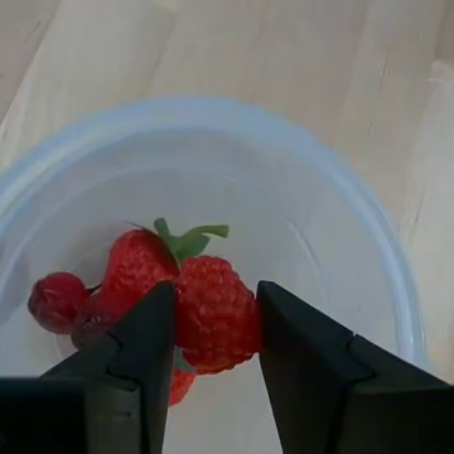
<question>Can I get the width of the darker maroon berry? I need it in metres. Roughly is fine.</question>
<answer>0.02</answer>
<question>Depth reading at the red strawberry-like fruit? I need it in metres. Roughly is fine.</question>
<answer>0.13</answer>
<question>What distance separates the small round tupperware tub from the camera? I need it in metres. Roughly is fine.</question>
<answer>0.18</answer>
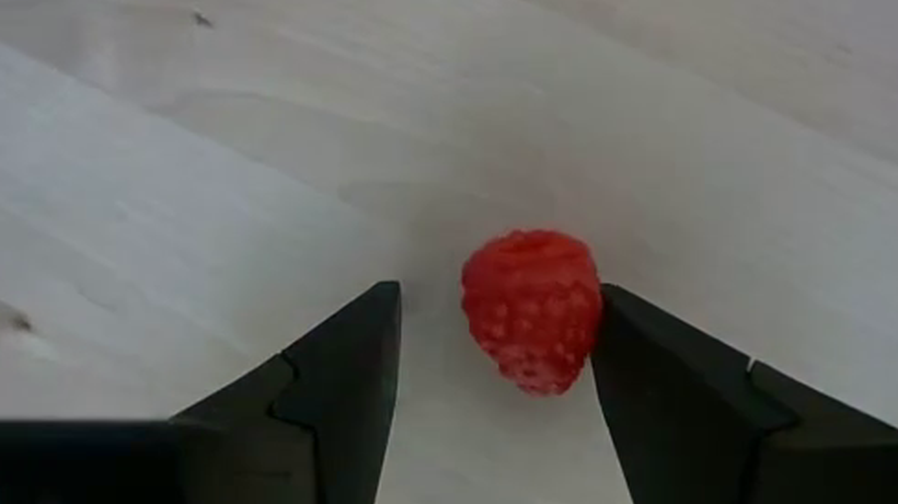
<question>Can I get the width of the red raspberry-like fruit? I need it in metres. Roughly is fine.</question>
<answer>0.02</answer>
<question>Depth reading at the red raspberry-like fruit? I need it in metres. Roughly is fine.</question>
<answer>0.09</answer>
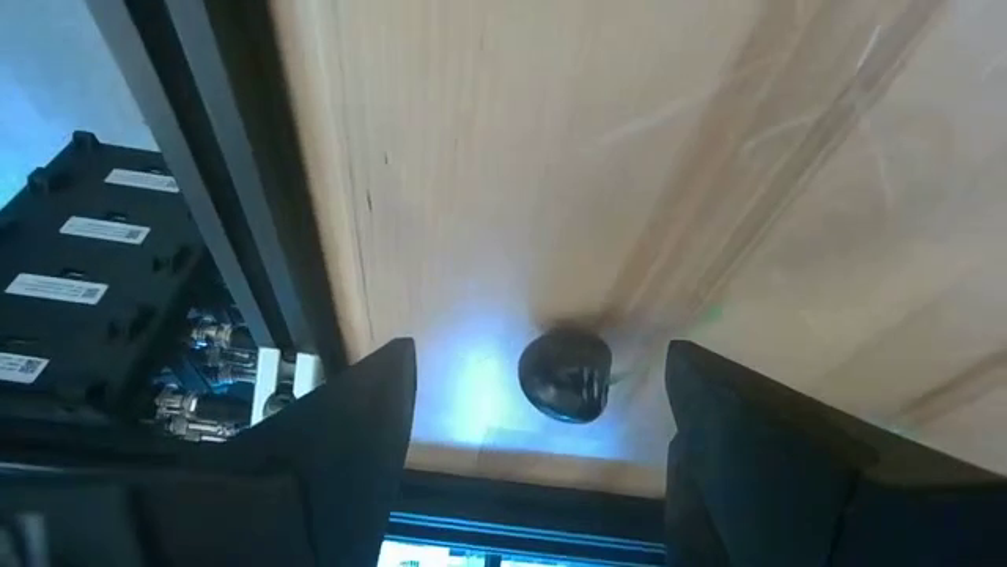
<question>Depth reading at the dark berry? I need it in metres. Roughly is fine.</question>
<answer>0.12</answer>
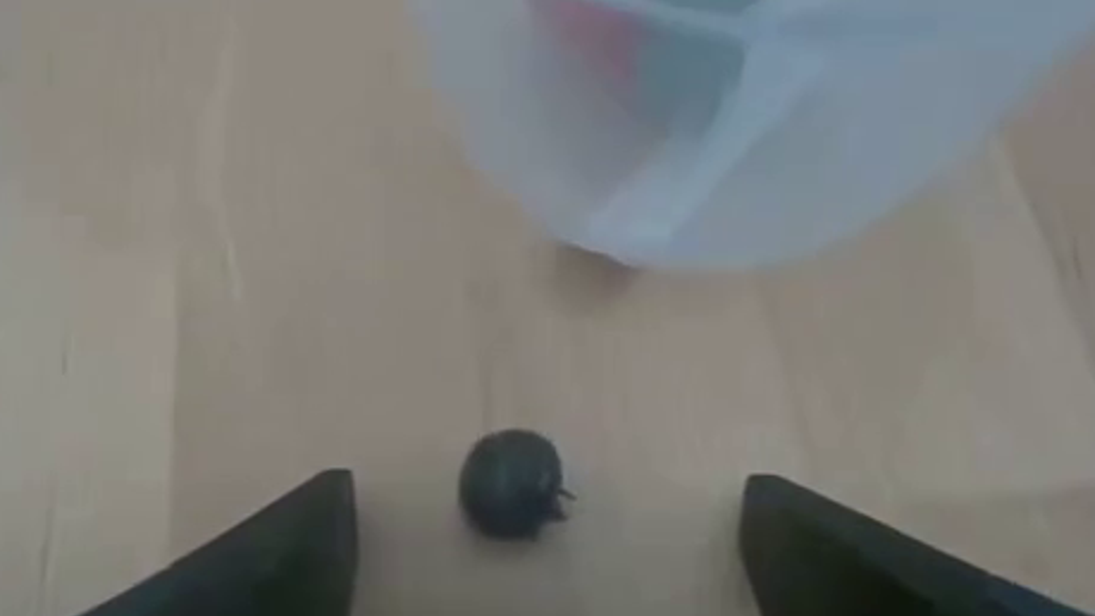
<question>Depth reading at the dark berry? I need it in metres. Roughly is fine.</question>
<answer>0.11</answer>
